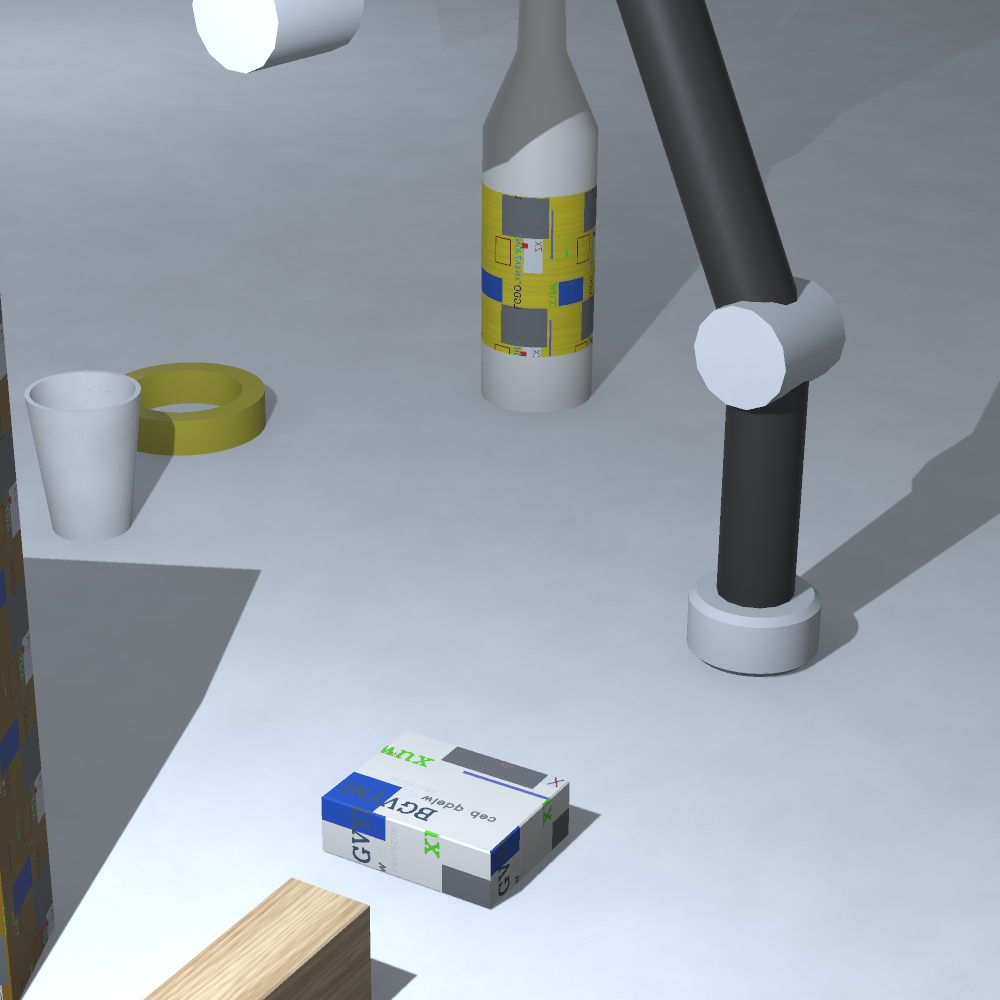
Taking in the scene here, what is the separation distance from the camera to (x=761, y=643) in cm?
118.3

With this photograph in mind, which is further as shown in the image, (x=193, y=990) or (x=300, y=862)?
(x=300, y=862)

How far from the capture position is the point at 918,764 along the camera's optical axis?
1115mm

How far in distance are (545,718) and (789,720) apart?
124 millimetres

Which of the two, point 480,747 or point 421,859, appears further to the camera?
point 480,747

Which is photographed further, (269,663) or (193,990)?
(269,663)

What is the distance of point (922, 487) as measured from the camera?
1.422 m

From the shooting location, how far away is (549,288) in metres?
1.495

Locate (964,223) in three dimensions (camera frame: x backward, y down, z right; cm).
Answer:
(-192.9, -23.5, 39.4)

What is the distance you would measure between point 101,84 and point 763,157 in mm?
704

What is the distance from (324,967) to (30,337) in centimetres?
86.1

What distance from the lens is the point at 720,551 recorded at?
119.6cm

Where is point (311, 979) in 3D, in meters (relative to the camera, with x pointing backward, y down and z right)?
(-0.891, 0.188, -0.074)

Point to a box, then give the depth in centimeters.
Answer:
(446,818), 101.2 centimeters

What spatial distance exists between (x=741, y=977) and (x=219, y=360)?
78.5 centimetres

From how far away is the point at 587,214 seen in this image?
1.491 metres

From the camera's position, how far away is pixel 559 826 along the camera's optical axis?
1.043m

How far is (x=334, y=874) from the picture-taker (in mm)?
1024
